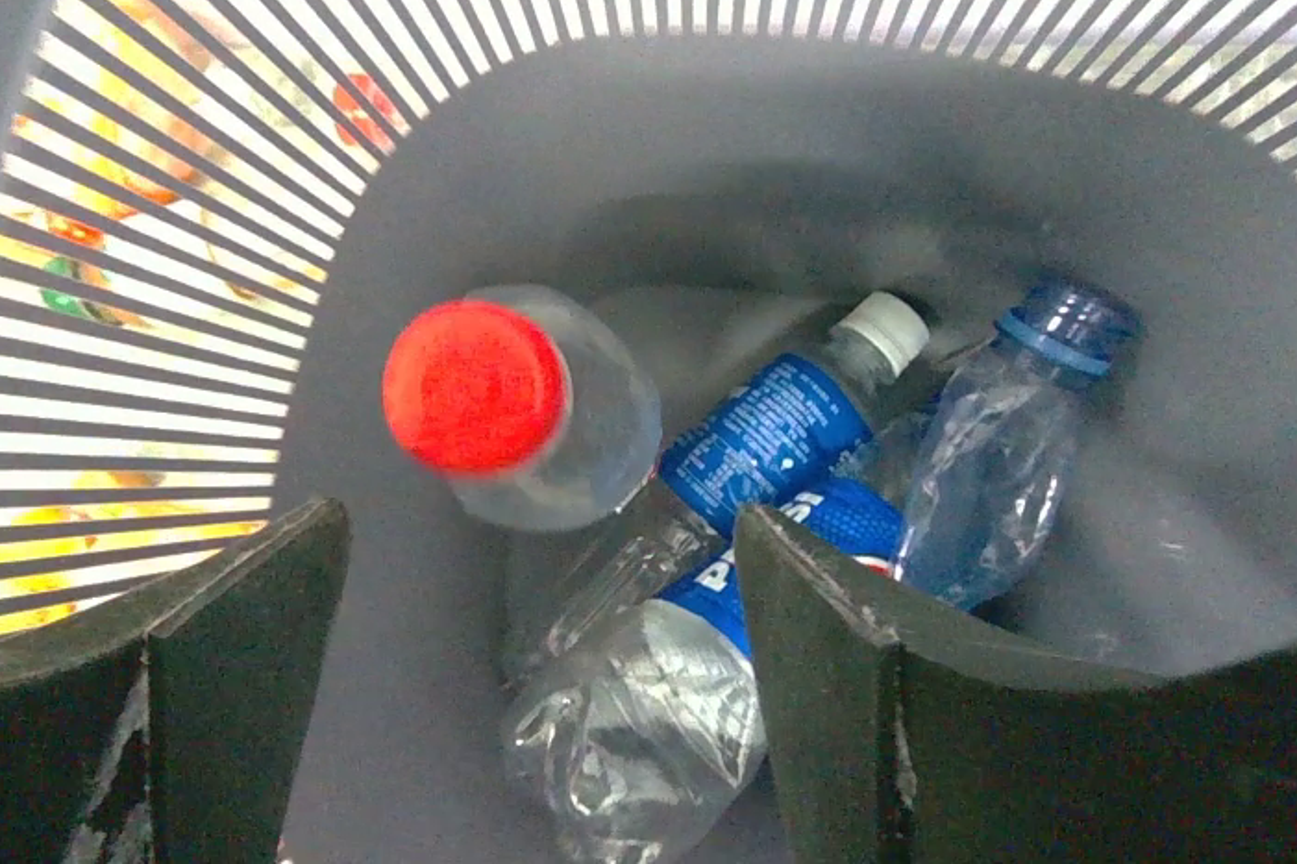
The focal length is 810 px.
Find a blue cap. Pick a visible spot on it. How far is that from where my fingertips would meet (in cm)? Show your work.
Where the fingertips would meet: at (542, 517), depth ≈ 14.9 cm
Blue cap: at (1074, 322), depth ≈ 22.0 cm
Ahead = object depth - fingertip depth = 22.0 - 14.9 = 7.1 cm
Right of the fingertips ≈ 14.4 cm
Down from the fingertips ≈ -4.4 cm
Total distance = √(ahead² + right² + down²) = √(7.1² + 14.4² + (-4.4)²) = 16.6 cm
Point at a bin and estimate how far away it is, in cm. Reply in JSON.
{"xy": [163, 178], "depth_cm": 38.1}
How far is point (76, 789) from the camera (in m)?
0.069
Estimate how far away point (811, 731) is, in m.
0.104
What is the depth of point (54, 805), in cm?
6.6
